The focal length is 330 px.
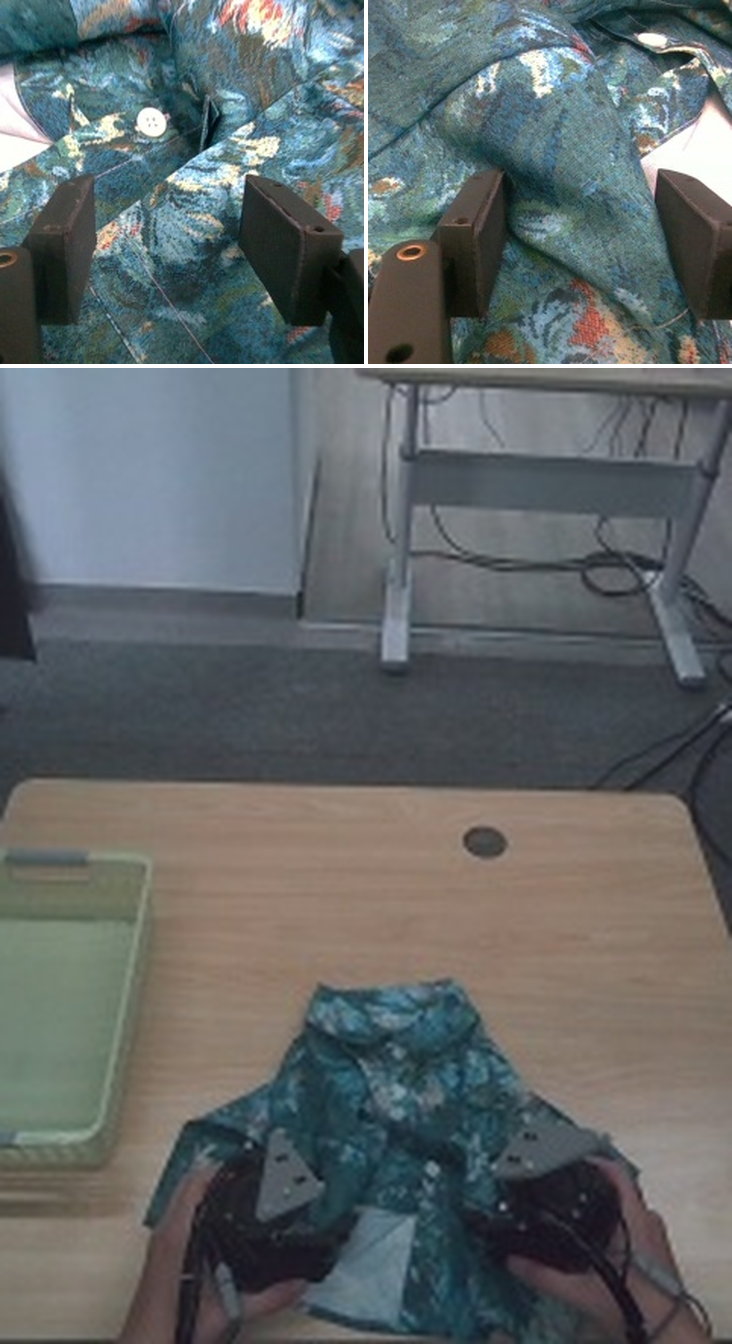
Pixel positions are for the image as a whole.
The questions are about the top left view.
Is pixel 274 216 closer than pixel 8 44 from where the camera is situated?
Yes

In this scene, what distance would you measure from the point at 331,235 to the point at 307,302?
16 millimetres

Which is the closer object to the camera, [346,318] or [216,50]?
[346,318]

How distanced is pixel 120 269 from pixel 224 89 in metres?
0.097

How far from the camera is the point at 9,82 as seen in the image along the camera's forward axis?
0.140 m

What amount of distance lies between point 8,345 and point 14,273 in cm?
1.7

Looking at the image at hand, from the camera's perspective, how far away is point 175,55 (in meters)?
0.164

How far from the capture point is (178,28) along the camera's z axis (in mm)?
161

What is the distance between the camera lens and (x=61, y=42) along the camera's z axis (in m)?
0.152

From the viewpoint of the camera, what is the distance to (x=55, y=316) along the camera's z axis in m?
0.070

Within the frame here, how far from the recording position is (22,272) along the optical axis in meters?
0.061

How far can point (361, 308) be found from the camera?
0.203ft

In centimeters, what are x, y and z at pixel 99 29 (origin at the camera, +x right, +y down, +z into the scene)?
(-4.0, -7.4, 15.6)

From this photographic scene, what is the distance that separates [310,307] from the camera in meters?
0.076

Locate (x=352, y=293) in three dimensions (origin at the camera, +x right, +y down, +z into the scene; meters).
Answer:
(0.031, 0.021, 0.066)

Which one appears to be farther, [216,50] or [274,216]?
[216,50]
